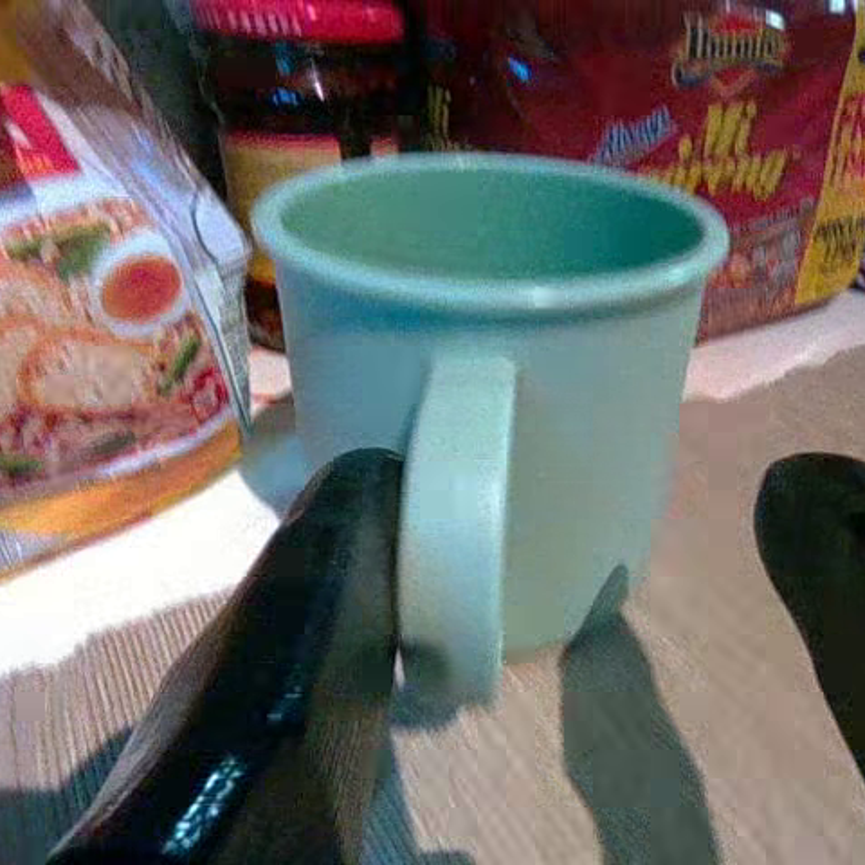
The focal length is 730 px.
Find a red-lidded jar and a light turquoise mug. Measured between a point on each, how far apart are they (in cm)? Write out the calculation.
Red-lidded jar: at (301, 72), depth ≈ 20.8 cm
Light turquoise mug: at (492, 310), depth ≈ 10.2 cm
Difference in the image plane ≈ 10.4 cm
Depth difference = 20.8 - 10.2 = 10.6 cm
Distance = sqrt(difference in the image plane^2 + depth difference^2) = sqrt(10.4^2 + 10.6^2) = 14.8 cm
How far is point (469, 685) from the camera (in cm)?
9.1
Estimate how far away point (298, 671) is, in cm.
6.0
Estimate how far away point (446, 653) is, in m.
0.087
